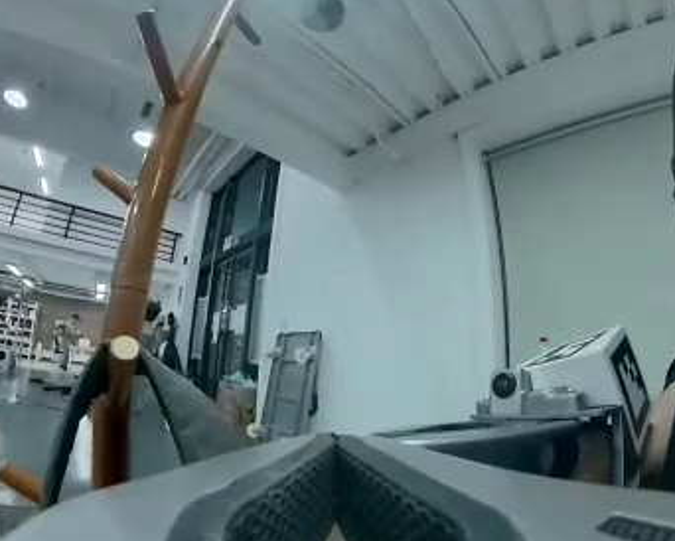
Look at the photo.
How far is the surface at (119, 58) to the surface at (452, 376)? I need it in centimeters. 272.4 cm
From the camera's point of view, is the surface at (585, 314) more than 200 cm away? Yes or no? No
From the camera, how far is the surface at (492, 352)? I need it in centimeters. 150.1 cm
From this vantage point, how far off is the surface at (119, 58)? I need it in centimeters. 131.9 cm
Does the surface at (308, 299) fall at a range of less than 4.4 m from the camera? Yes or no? Yes
